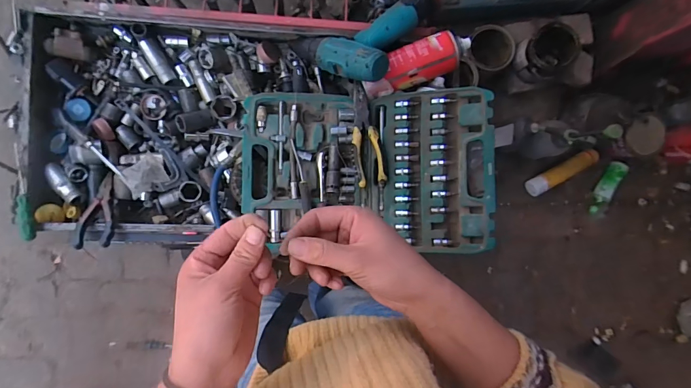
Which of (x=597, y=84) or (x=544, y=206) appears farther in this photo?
(x=544, y=206)

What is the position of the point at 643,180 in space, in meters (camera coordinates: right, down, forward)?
(0.990, -0.045, 1.271)

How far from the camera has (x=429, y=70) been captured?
1.945ft

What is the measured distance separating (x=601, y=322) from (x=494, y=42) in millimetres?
1111

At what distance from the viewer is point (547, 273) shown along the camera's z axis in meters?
1.31

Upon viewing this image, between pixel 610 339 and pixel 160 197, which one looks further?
pixel 610 339

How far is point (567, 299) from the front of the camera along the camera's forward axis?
135.2 centimetres

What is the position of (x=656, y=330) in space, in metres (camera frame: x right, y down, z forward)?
(1.207, 0.529, 1.484)

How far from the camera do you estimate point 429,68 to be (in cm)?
59.0

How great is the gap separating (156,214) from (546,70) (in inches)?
44.83

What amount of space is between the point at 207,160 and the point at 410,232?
1.186 ft

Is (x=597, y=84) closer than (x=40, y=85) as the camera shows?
No

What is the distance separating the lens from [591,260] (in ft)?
4.60

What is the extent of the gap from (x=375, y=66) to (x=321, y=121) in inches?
5.21

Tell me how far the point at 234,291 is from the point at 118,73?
0.52 meters

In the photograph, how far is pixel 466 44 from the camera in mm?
596

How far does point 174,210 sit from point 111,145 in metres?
0.14

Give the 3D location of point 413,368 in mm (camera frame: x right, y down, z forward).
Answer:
(47, 121, 265)

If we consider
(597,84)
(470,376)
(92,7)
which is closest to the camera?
(470,376)

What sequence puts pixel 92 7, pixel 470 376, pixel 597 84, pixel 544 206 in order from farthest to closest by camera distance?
pixel 544 206 > pixel 597 84 > pixel 92 7 > pixel 470 376

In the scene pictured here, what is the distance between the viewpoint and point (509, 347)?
325 mm

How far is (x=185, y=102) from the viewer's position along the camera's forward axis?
2.093 feet

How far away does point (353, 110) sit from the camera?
0.61 meters
